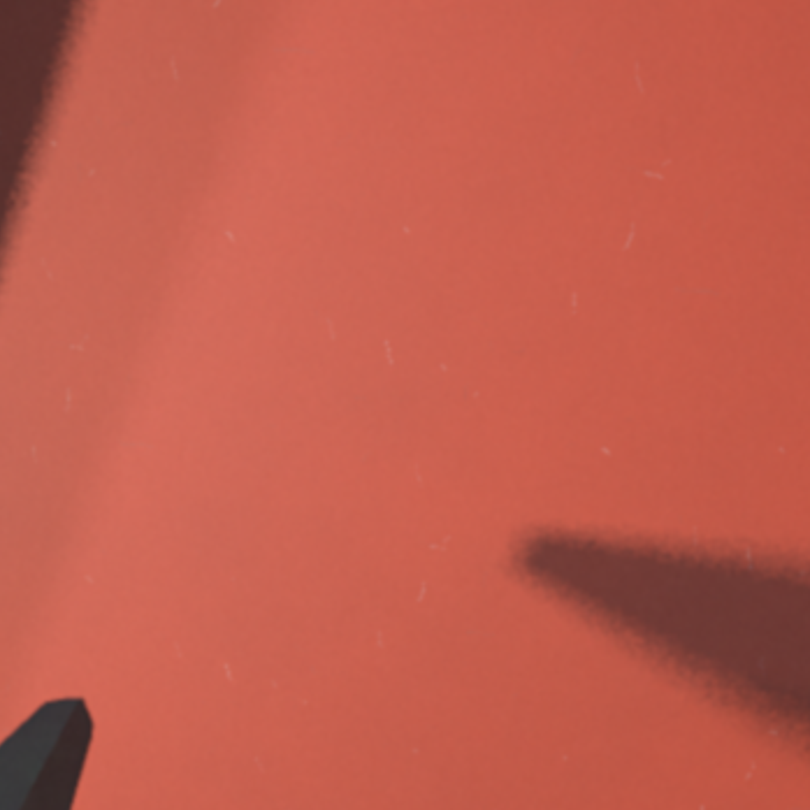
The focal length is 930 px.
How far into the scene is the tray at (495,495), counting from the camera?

That's 145 millimeters.

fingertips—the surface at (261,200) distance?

Close to 79 millimeters.

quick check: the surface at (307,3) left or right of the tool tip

That's left.

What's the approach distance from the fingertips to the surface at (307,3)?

About 70 millimeters along the axis.

